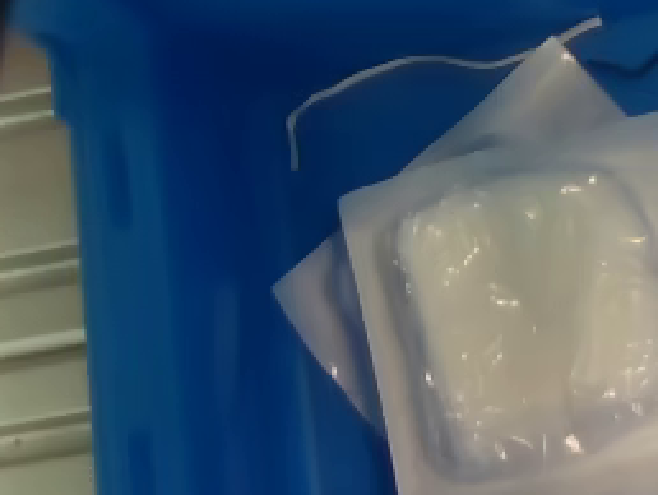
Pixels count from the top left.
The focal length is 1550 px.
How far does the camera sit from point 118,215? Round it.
12 inches
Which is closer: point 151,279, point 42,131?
point 151,279
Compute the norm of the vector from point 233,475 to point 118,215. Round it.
2 inches
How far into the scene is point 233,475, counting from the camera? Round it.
12 inches
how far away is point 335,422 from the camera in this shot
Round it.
14 inches
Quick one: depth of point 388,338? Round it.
13 inches
